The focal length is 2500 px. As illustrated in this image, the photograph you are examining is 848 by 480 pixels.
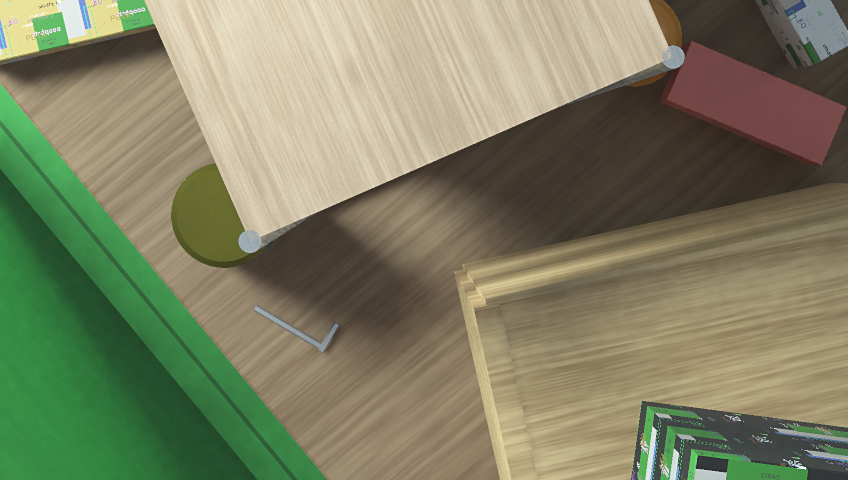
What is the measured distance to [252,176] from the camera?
99.6 centimetres

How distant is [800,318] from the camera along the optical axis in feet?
4.13

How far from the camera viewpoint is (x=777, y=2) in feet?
5.25

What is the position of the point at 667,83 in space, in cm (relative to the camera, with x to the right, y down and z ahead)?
(16.3, -10.5, 167.6)

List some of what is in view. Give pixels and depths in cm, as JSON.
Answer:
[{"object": "hex key", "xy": [299, 332], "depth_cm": 167.7}]

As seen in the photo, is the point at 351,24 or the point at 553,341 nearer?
the point at 351,24

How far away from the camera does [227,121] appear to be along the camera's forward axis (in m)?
1.00

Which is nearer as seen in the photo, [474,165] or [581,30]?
[581,30]

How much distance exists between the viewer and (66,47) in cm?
165.6

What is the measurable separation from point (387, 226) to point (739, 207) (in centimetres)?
23.7

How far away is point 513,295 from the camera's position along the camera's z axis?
1255 millimetres

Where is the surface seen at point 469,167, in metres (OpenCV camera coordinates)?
(0.031, -0.049, 1.680)

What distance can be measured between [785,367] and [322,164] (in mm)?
356

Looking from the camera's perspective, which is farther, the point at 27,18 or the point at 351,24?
the point at 27,18

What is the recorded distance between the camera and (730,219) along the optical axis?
58.92 inches

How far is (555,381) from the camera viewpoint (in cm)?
125.7

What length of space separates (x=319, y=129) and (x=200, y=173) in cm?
56.9

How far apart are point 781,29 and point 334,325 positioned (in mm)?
356
